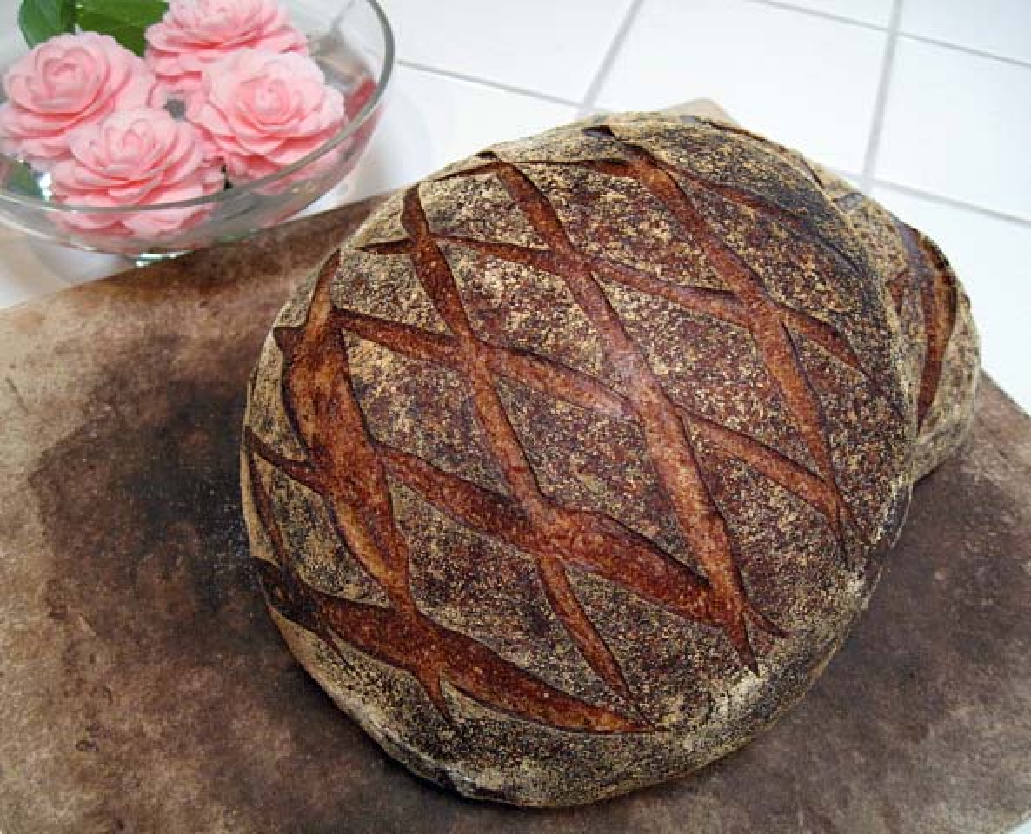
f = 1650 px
> Is the pink rose flower seen at (136, 174) or is the round sourdough loaf seen at (581, 456) the farther one from the camera?
pink rose flower
> Between pixel (1026, 280) and pixel (698, 504), what's closest to the camera?
pixel (698, 504)
> Compute the depth of pixel (647, 572) in camera coordinates. Answer in inches. Digits only.
22.4
